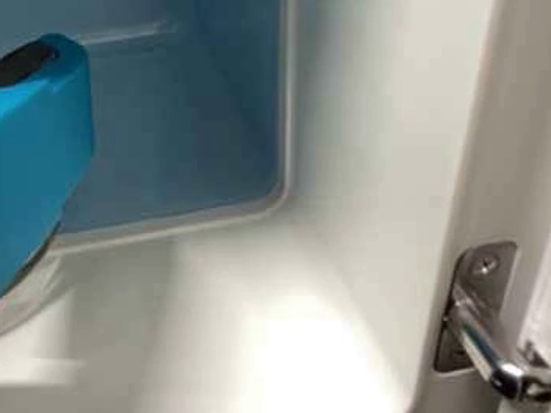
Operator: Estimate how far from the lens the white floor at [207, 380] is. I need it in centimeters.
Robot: 16 cm
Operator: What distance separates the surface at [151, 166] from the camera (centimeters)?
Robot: 21 cm
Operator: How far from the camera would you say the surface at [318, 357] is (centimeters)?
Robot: 16 cm
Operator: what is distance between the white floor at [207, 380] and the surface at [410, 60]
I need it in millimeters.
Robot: 85 mm
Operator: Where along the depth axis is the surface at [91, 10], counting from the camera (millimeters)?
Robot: 298 mm
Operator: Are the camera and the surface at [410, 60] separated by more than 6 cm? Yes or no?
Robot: Yes
